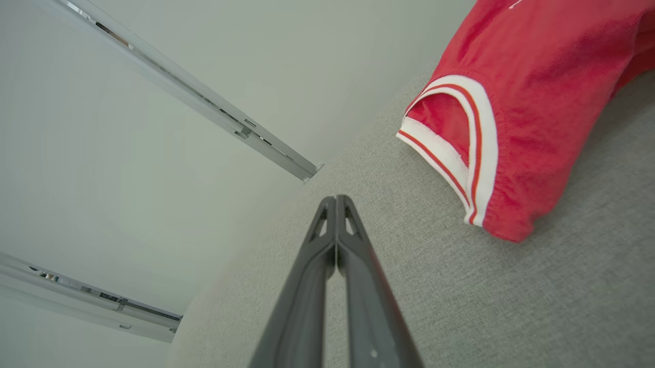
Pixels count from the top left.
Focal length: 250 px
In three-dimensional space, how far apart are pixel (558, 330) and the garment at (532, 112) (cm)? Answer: Just about 11 cm.
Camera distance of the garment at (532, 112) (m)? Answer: 0.13 m or so.
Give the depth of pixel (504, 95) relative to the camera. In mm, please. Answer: I'd say 150 mm.
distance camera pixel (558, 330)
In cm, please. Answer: 12 cm.
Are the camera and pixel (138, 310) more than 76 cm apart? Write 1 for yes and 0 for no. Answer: 1
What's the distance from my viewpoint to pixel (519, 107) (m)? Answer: About 0.14 m from the camera.
